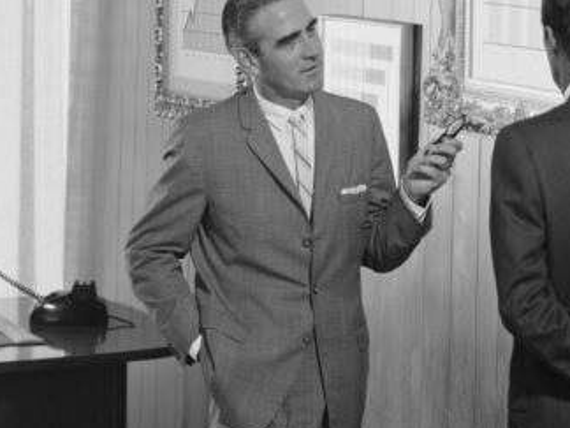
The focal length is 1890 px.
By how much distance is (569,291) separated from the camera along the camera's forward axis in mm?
3340

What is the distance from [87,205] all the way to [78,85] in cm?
43

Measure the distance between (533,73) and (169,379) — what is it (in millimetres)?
2337

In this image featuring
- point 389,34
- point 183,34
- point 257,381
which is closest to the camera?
point 257,381

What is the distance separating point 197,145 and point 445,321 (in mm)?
950

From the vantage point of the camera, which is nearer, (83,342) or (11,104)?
(83,342)

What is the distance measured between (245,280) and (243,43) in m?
0.50

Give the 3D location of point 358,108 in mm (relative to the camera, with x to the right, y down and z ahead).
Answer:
(160, -231, 4138)

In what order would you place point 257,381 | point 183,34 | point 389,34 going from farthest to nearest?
1. point 183,34
2. point 389,34
3. point 257,381

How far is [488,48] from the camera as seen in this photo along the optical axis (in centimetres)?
438

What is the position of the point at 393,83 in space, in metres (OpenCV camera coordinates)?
(0.27, -0.33, 4.75)

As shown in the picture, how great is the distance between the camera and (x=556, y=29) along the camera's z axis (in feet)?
11.0

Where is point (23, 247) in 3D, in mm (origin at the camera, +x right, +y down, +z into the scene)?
(-981, 126, 7109)

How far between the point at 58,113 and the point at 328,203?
10.8 ft

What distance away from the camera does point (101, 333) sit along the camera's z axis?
5482 mm

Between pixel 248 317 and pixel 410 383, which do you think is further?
pixel 410 383

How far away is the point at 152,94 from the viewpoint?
6239 mm

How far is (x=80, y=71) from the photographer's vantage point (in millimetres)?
6738

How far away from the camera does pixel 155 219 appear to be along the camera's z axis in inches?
158

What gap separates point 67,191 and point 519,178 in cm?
375

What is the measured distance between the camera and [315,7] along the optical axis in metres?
5.19

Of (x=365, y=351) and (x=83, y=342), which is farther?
(x=83, y=342)

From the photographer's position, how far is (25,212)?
711 cm
